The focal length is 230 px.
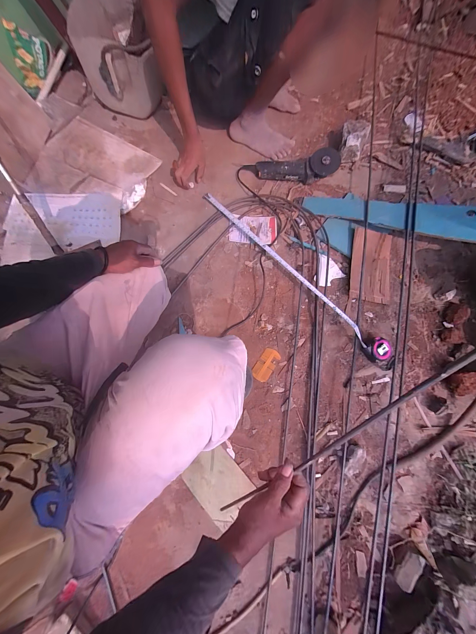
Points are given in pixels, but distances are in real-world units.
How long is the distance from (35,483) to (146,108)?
1.152m

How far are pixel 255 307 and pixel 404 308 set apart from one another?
1.562 ft

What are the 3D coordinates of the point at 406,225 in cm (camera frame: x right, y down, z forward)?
(52.6, -28.0, 69.1)

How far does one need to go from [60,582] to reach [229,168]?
1.063m

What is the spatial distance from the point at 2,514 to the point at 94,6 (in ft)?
4.208

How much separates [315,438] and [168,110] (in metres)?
1.315

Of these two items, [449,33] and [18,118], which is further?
[449,33]

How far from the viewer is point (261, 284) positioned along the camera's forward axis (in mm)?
762

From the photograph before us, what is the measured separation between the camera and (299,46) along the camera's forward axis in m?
0.601

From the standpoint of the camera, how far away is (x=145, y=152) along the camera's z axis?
35.20 inches

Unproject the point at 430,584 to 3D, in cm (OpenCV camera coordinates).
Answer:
(48.1, 66.7, 51.4)

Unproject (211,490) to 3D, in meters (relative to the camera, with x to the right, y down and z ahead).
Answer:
(-0.068, 0.462, 0.578)

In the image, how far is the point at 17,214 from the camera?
836 mm

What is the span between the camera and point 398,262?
75.9 centimetres

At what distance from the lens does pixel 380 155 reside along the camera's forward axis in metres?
0.864

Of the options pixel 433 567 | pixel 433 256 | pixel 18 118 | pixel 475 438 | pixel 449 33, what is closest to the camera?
pixel 433 567

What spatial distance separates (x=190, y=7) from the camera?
1.826ft

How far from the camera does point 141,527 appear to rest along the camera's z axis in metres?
0.566

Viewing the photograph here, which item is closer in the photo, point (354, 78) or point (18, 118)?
point (18, 118)

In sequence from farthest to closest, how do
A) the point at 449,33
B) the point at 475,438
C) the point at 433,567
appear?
the point at 449,33 > the point at 475,438 > the point at 433,567

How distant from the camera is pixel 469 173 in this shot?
817 millimetres

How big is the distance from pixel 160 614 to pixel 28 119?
4.439 ft
